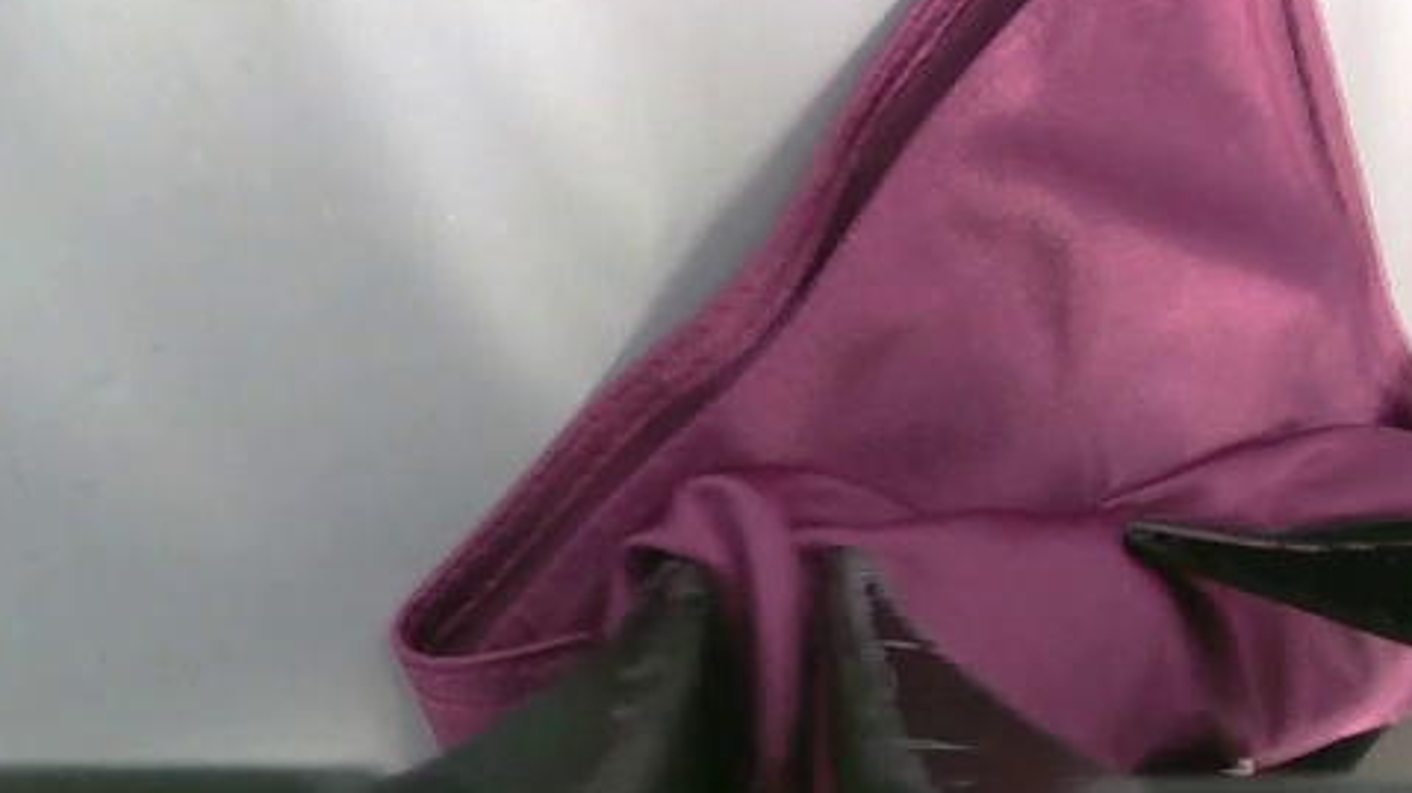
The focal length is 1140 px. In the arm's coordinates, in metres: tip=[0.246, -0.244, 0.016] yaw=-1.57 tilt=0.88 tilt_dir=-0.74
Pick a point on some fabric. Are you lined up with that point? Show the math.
Fabric: pixel (1065, 296)
Going straight down, the gripper lands at: (707, 541)
Offset right in the picture ≈ 0.066 m
Offset up in the picture ≈ 0.027 m
Picture right, in the arm's axes = (cos(yaw), sin(yaw)) = (cos(-1.57), sin(-1.57)) = (0.001, -1.000)
Picture up, in the arm's axes = (-sin(yaw), cos(yaw)) = (1.000, 0.001)
Move = offset right · picture right + offset up · picture up = 0.066 · (0.001, -1.000) + 0.027 · (1.000, 0.001) = (0.027, -0.066) m
Goal = tip + move = (0.246, -0.244) + (0.027, -0.066) = (0.273, -0.310) m
Length of the move = √(0.027² + (-0.066)²) = 0.071 m
Lined up (within 0.02 m)? 0.071 ≥ 0.02, so no
